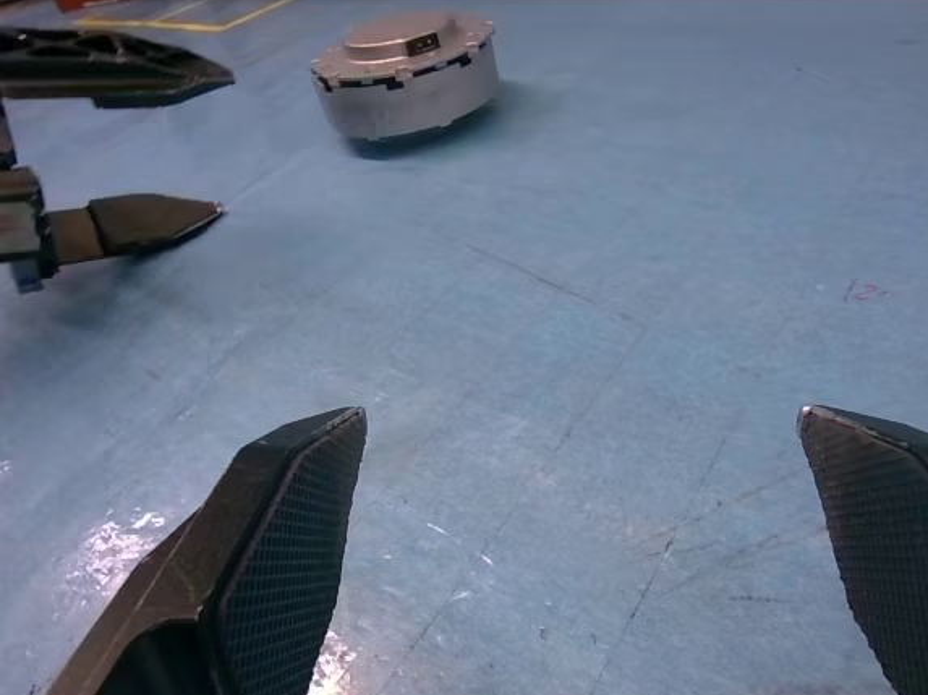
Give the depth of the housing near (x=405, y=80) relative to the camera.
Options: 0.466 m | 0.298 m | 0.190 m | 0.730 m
0.298 m
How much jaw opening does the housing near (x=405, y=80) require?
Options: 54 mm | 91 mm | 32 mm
91 mm
